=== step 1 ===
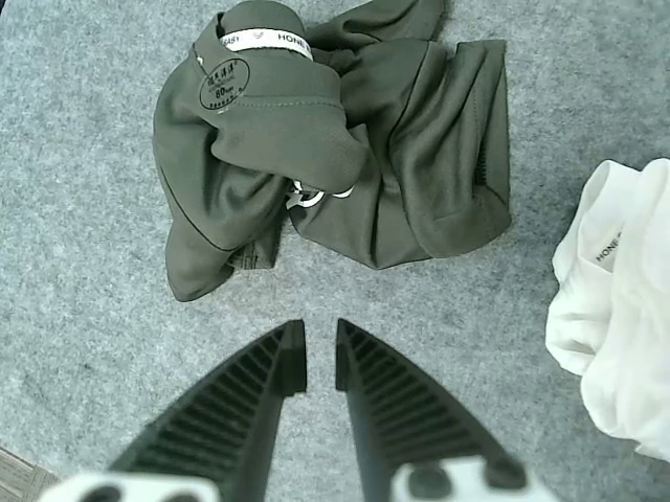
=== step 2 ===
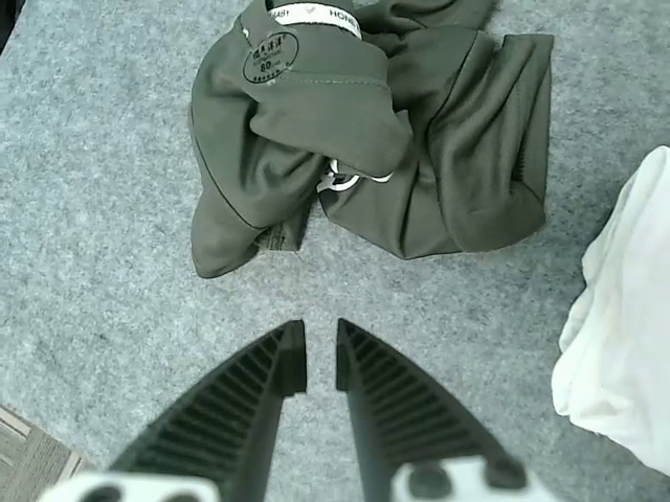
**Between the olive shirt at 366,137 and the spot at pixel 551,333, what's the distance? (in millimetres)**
131 millimeters or so.

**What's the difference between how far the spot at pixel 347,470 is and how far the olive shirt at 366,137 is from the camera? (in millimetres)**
It's 61 millimeters deeper.

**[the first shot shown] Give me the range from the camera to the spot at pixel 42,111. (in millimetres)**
246 millimeters.

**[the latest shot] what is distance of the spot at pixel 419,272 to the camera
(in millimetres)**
The spot at pixel 419,272 sits about 229 millimeters away.

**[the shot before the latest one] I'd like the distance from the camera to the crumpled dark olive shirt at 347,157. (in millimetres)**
Around 184 millimeters.

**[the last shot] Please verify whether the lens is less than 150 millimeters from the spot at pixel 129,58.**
No.

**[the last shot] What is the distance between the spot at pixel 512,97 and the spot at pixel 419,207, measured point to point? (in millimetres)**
It comes to 62 millimeters.

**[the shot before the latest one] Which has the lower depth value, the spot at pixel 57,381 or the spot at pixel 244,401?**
The spot at pixel 244,401 is closest.

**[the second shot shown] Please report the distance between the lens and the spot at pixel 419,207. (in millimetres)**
Estimated at 218 millimeters.

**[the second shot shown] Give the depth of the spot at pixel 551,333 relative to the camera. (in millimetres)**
Looks like 226 millimeters.

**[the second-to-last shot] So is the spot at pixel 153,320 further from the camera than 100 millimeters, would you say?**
Yes.

